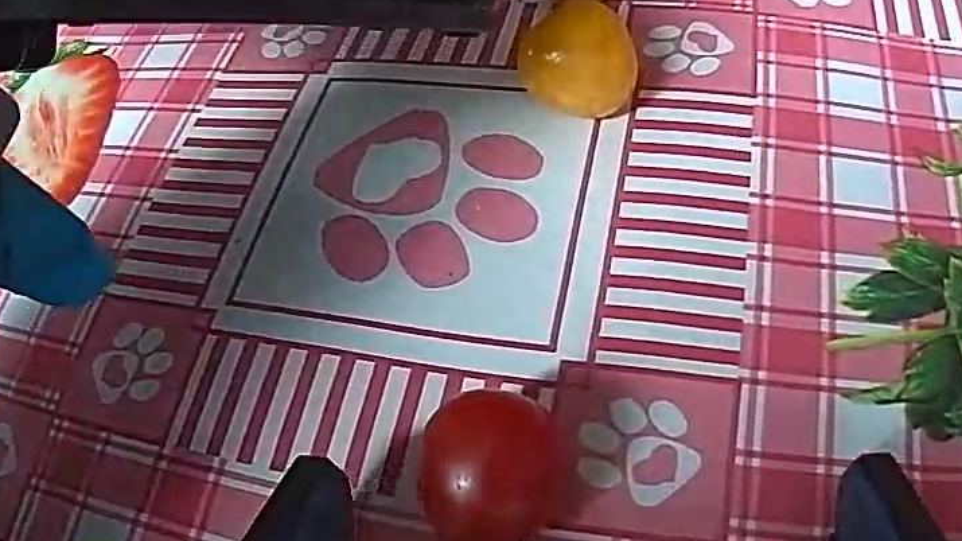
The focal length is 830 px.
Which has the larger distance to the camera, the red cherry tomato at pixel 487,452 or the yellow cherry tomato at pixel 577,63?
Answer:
The more distant is the yellow cherry tomato.
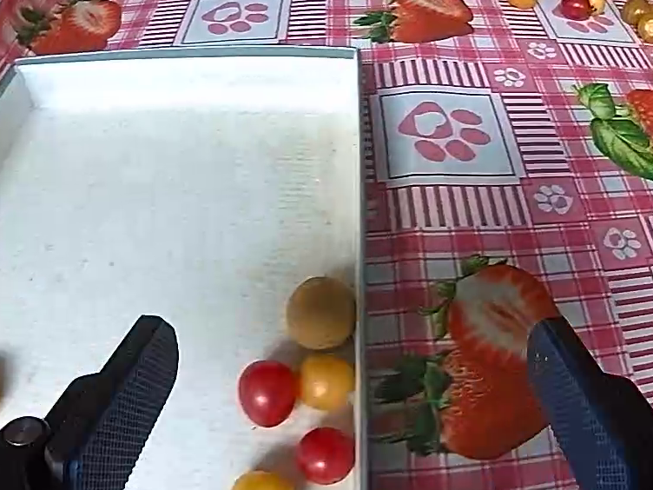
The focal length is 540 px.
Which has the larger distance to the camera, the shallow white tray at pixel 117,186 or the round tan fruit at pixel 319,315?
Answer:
The more distant is the shallow white tray.
